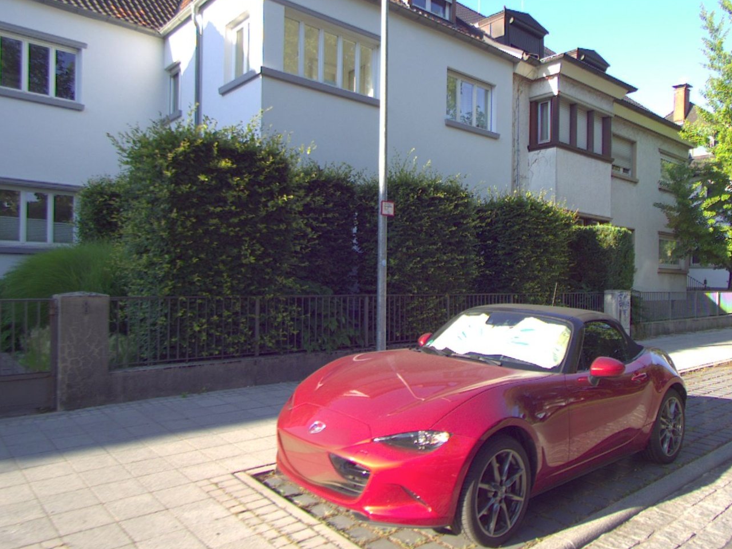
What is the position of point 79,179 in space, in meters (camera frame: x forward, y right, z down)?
(12.64, -6.44, -2.05)

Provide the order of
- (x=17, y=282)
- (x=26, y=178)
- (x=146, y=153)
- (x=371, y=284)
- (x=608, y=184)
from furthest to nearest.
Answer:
(x=608, y=184), (x=26, y=178), (x=371, y=284), (x=17, y=282), (x=146, y=153)

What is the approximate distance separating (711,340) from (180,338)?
39.3 ft

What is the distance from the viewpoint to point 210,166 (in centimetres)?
668

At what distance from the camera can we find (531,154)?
628 inches

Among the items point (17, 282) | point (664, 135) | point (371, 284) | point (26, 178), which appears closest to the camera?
point (17, 282)

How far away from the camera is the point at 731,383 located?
27.1ft

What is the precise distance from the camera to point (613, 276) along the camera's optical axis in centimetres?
1329

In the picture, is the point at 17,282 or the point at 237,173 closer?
the point at 237,173

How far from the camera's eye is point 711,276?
33.2 metres

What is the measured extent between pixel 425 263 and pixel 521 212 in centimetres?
305

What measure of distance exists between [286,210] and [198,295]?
2424mm

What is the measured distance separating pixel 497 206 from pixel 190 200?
6608 mm

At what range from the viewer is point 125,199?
7.10 m

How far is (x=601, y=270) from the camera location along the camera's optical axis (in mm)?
13431

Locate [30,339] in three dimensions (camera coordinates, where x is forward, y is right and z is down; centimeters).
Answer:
(539, -322, 60)

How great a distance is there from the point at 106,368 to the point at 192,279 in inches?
52.4

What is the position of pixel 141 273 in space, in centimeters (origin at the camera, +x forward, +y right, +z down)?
(681, -272, -1)

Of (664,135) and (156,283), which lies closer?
(156,283)

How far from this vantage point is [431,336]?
4927 millimetres

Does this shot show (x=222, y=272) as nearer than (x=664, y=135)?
Yes

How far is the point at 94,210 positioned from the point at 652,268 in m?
19.0

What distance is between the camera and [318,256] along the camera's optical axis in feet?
29.0
